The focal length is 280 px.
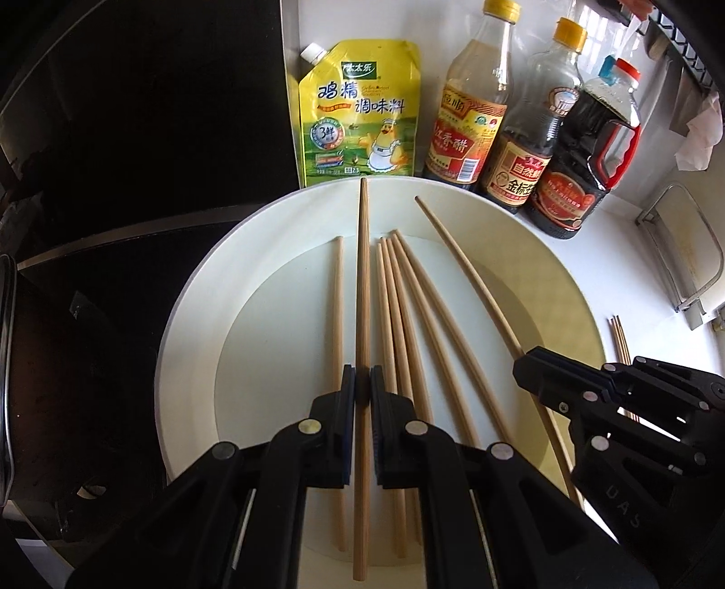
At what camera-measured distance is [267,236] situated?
18.6 centimetres

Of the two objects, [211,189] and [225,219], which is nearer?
[211,189]

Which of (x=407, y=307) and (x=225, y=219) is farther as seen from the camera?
(x=225, y=219)

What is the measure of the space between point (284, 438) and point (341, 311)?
134 millimetres

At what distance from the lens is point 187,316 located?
14.5 cm

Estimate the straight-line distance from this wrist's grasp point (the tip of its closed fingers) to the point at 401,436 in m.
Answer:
0.055

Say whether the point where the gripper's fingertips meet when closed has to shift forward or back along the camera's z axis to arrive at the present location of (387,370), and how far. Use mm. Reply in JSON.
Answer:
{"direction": "forward", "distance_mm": 49}

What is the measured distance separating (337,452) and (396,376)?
0.375ft

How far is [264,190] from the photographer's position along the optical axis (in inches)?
10.04

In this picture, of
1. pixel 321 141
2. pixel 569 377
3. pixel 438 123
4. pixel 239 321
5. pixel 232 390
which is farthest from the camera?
pixel 321 141

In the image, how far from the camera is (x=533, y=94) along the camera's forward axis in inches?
6.59

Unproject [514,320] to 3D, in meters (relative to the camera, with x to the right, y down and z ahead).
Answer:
(0.129, 0.014, 0.209)

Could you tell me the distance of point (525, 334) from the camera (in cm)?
20.3

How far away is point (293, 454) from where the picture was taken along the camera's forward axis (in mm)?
66

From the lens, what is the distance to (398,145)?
0.266 metres

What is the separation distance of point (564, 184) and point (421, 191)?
194mm

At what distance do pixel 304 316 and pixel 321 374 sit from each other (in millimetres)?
46

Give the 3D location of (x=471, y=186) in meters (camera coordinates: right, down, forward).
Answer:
(0.125, -0.133, 0.281)

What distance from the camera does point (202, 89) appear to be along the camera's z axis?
0.478 feet

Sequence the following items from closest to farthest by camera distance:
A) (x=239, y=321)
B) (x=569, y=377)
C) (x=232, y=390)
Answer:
(x=569, y=377) < (x=232, y=390) < (x=239, y=321)

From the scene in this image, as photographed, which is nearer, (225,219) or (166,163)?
(166,163)

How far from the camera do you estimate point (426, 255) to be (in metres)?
0.230

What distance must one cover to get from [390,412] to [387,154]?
0.883 ft

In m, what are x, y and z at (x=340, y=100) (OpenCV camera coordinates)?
(-0.022, -0.202, 0.223)

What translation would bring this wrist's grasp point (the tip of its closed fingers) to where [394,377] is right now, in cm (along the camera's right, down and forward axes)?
(2.2, 1.4, 4.6)

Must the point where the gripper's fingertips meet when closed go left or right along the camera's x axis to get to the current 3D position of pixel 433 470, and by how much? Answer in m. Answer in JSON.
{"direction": "right", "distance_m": 0.019}
